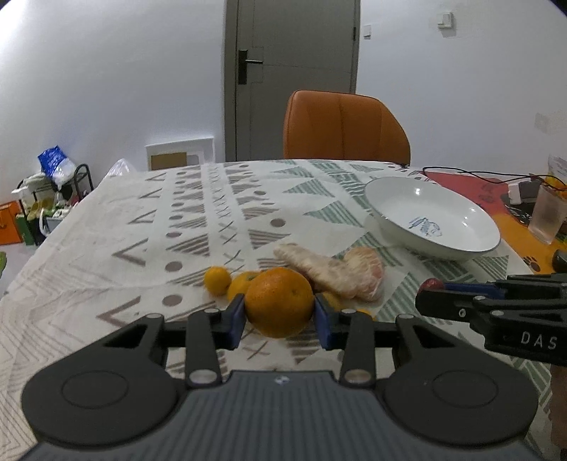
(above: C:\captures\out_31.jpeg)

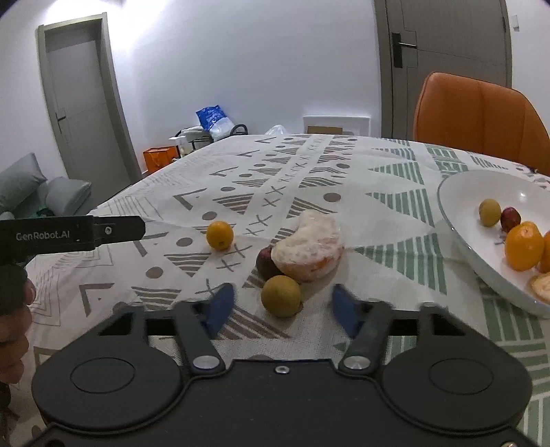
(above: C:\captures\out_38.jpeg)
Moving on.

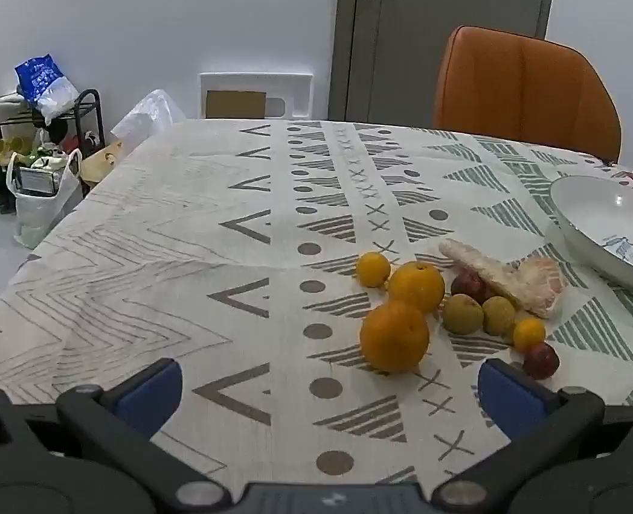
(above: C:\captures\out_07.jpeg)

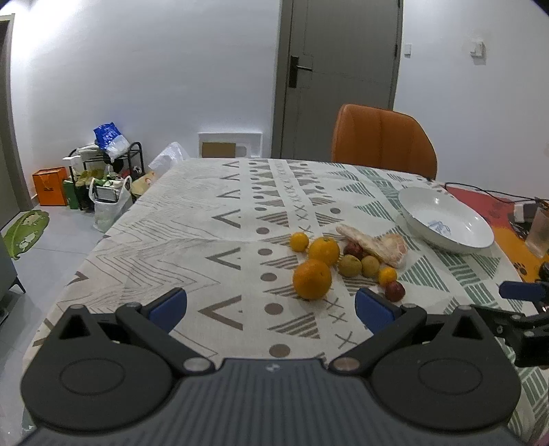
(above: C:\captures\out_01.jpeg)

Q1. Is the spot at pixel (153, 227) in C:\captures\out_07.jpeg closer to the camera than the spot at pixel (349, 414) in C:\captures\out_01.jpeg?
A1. No

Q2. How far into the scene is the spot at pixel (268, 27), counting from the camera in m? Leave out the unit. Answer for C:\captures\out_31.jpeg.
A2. 1.250

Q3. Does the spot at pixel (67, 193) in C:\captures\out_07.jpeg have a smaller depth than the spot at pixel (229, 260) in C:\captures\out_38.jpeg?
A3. No

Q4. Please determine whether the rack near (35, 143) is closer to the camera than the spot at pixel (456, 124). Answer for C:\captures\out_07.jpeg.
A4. No

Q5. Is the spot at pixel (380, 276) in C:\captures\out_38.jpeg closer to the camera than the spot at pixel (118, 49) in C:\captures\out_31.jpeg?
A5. Yes

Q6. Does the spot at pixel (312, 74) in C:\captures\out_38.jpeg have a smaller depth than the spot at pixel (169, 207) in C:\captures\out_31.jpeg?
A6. No

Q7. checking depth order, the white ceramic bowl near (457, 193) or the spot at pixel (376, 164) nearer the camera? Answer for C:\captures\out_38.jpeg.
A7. white ceramic bowl near (457, 193)

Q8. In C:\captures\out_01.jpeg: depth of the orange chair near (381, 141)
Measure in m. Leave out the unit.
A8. 0.876

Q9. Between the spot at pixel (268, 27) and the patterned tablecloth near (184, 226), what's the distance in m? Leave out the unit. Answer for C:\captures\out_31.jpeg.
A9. 1.594

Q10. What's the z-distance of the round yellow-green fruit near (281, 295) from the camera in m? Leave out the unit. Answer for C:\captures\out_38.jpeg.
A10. 0.149

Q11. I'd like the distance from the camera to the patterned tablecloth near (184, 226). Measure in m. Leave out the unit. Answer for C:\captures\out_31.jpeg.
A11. 0.305

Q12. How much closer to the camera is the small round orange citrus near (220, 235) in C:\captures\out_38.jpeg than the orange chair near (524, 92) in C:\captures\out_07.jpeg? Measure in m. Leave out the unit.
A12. 0.635

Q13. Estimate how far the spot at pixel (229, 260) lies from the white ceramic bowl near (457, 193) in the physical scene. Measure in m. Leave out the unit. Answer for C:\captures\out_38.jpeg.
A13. 0.223

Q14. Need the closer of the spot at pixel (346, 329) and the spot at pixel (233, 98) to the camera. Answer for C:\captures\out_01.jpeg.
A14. spot at pixel (346, 329)

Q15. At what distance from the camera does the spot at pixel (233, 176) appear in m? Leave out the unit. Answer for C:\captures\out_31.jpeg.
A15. 0.456

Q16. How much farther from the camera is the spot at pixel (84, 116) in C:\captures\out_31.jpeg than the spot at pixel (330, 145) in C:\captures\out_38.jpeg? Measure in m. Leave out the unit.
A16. 0.807

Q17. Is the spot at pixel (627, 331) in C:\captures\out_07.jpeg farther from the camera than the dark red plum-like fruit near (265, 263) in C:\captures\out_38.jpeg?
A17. Yes

